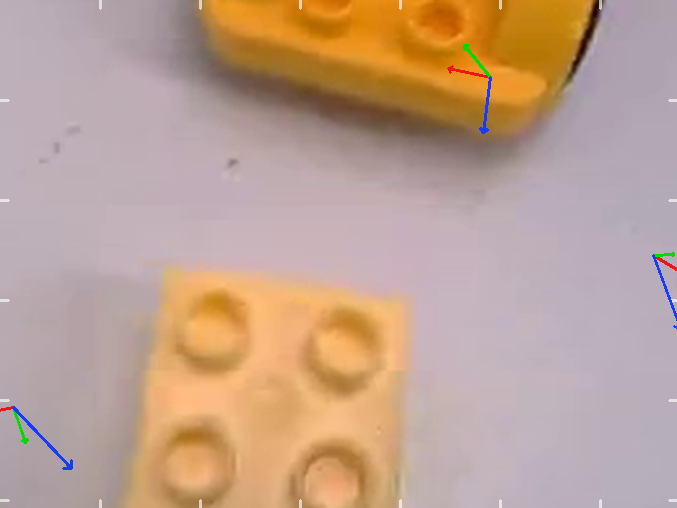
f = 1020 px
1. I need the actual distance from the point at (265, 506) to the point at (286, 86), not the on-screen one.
Best guess: 7.1 cm.
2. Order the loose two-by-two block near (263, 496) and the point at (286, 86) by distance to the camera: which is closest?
The loose two-by-two block near (263, 496) is closer to the camera.
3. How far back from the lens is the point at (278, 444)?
The point at (278, 444) sits about 12.4 cm away.
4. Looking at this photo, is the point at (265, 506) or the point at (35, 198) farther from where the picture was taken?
The point at (35, 198), it's more distant.
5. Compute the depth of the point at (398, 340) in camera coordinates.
Maybe 13.0 cm.
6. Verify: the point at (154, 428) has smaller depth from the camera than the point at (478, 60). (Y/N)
Y
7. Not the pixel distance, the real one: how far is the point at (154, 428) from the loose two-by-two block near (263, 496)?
About 1.5 cm, straight-line.
